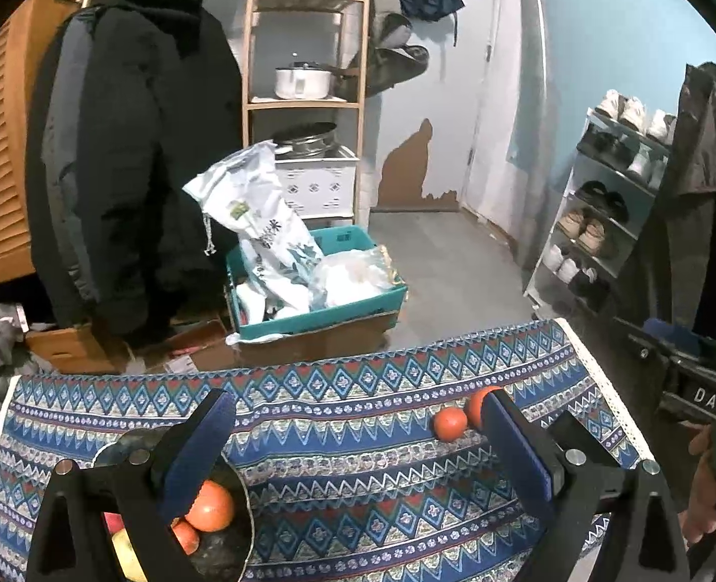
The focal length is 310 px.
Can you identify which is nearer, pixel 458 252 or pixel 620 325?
pixel 620 325

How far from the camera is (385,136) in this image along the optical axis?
1.50 m

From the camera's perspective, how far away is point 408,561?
241 millimetres

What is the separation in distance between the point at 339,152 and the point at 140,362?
34.37 inches

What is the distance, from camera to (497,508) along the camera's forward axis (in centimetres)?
29.6

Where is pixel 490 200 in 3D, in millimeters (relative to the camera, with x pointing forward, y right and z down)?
(1715, 807, -557)

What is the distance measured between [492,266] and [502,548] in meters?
1.37

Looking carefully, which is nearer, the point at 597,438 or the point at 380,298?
the point at 597,438

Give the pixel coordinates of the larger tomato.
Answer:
(475, 407)

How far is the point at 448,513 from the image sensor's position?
294mm

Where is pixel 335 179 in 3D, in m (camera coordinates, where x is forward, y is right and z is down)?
(0.745, -0.056, -0.280)

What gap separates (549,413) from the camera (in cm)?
40.8

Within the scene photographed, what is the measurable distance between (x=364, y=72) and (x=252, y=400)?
745 millimetres

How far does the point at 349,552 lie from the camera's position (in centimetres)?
23.9

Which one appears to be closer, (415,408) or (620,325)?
(415,408)

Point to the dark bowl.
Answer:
[237,558]

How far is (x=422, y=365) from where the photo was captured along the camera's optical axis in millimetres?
452

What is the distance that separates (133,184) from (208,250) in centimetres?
19.5

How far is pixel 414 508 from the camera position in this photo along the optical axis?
0.30 metres
